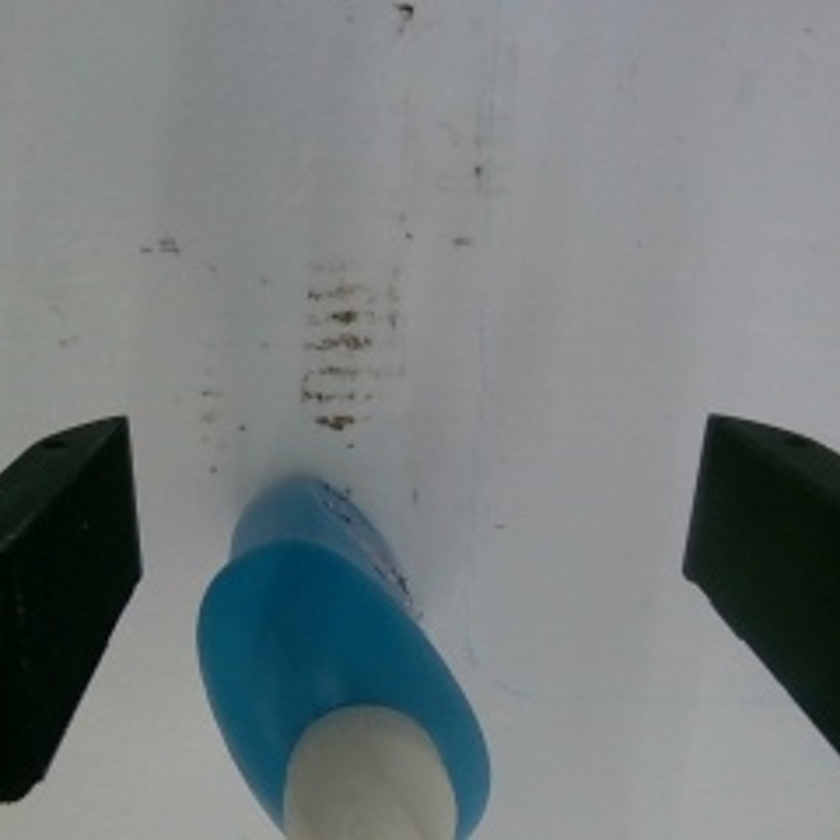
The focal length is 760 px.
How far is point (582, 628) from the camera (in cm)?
33.7
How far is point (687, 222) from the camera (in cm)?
33.6
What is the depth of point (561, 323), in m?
0.334
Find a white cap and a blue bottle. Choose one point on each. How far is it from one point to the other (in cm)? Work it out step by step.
White cap: pixel (372, 792), depth ≈ 13.9 cm
Blue bottle: pixel (344, 719), depth ≈ 15.2 cm
Offset in the image plane ≈ 1.0 cm
Depth offset = 15.2 − 13.9 = 1.3 cm
Distance = √(offset in the image plane² + depth offset²) = √(1.0² + 1.3²) = 1.6 cm
